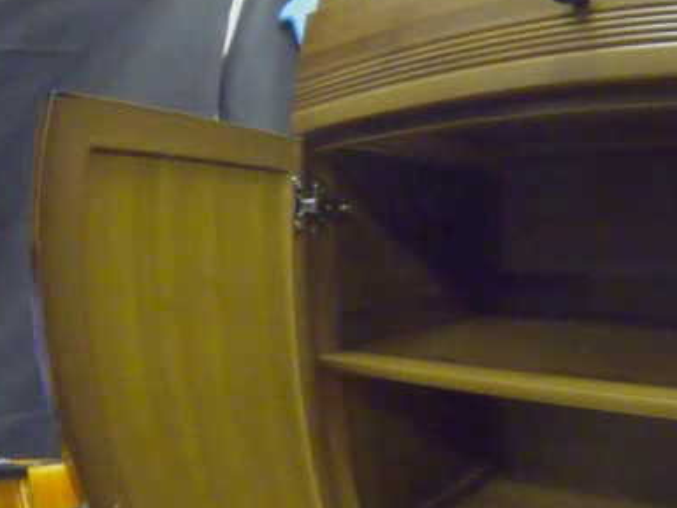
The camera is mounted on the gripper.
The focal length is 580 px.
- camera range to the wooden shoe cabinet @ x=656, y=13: 28.4 cm.
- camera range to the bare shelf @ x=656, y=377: 35.6 cm.
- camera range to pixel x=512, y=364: 43.4 cm.
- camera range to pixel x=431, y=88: 40.1 cm.
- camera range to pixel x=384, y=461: 60.7 cm.
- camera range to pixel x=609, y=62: 30.2 cm.
